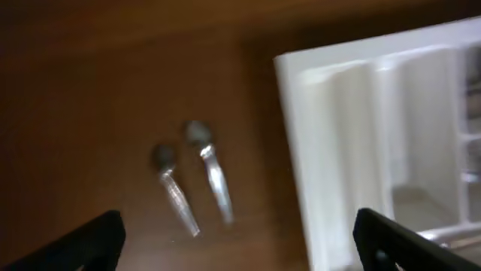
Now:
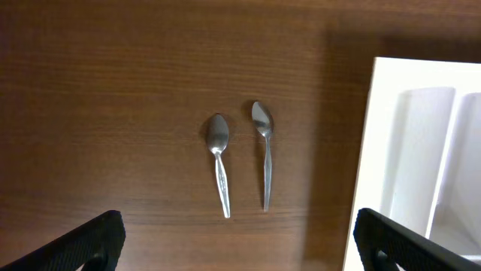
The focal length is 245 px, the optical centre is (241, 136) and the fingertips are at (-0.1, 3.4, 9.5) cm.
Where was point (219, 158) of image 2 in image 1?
[171, 180]
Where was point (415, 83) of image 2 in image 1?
[330, 68]
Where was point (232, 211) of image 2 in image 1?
[200, 226]
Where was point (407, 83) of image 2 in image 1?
[323, 70]
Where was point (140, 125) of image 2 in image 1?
[97, 165]
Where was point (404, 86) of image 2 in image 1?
[321, 74]
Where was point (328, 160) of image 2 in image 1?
[277, 159]
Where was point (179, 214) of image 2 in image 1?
[151, 240]
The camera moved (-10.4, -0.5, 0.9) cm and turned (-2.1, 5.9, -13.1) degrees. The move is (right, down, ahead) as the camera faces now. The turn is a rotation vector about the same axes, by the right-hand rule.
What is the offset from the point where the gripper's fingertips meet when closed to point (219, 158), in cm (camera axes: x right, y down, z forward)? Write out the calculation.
Match in image 1: (171, 180)
Lens distortion: small
Corrected for the turn = (171, 180) rotated by (2.1, -5.9, 13.1) degrees = (136, 152)
Disparity in x = 136 - 219 = -83 px
Pixels from centre = 136 - 241 = -105 px
Depth = (focal length × move right - pixels from centre × move ahead) / disparity = (245 × (-10.4) - (-105) × 0.9) / (-83) = (-2548 - (-94.5)) / (-83) = -2453.5 / (-83) = 29.6 cm
Right of the camera = (x - centre x) × depth / focal length = (219 - 241) × 29.6 / 245 = -2.7 cm
Down from the camera = (y - centre y) × depth / focal length = (158 - 136) × 29.6 / 245 = 2.7 cm
From the fingertips = (right, down, depth) - fingertips = (-2.7, 2.7, 29.6) - (-0.1, 3.4, 9.5) = (-2.6, -0.7, 20.1) cm
Would the fingertips close on that exact spot? no
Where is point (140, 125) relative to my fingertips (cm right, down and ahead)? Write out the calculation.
Match in image 1: (97, 165)
Lens distortion: small
Corrected for the turn = (97, 165) rotated by (2.1, -5.9, 13.1) degrees = (59, 119)
Disparity in x = 59 - 140 = -81 px
Pixels from centre = 59 - 241 = -182 px
Depth = (focal length × move right - pixels from centre × move ahead) / disparity = (245 × (-10.4) - (-182) × 0.9) / (-81) = (-2548 - (-163.8)) / (-81) = -2384.2 / (-81) = 29.4 cm
Right of the camera = (x - centre x) × depth / focal length = (140 - 241) × 29.4 / 245 = -12.1 cm
Down from the camera = (y - centre y) × depth / focal length = (125 - 136) × 29.4 / 245 = -1.3 cm
From the fingertips = (right, down, depth) - fingertips = (-12.1, -1.3, 29.4) - (-0.1, 3.4, 9.5) = (-12.0, -4.7, 19.9) cm
Would the fingertips close on that exact spot? no
